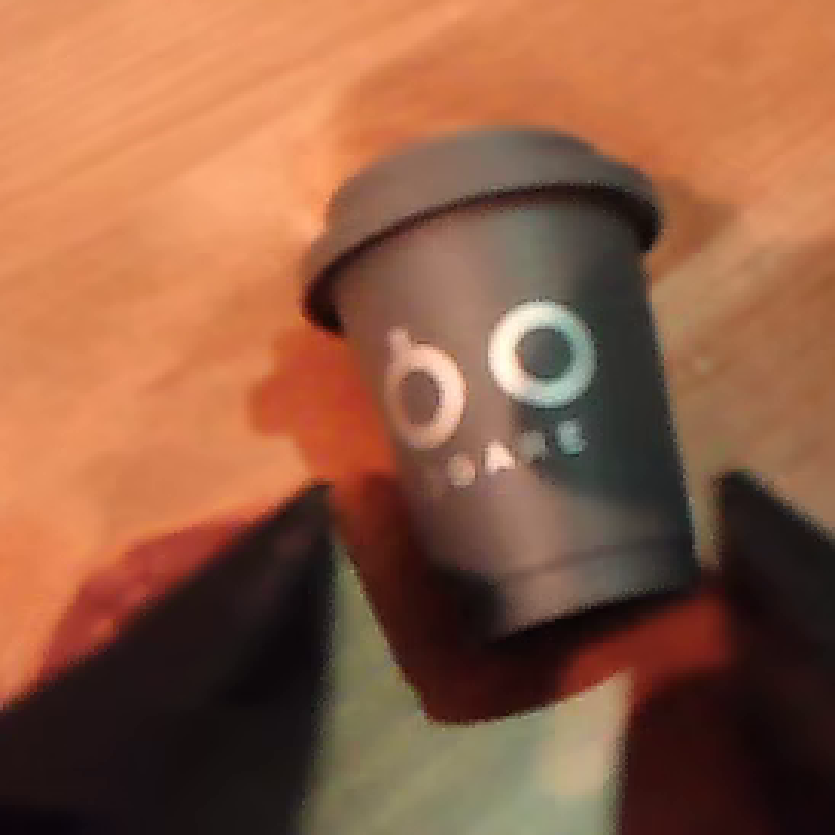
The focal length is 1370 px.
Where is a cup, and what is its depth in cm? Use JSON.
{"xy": [473, 263], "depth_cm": 11.9}
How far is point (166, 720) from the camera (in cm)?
8.5
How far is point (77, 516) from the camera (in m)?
0.136
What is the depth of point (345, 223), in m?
0.126
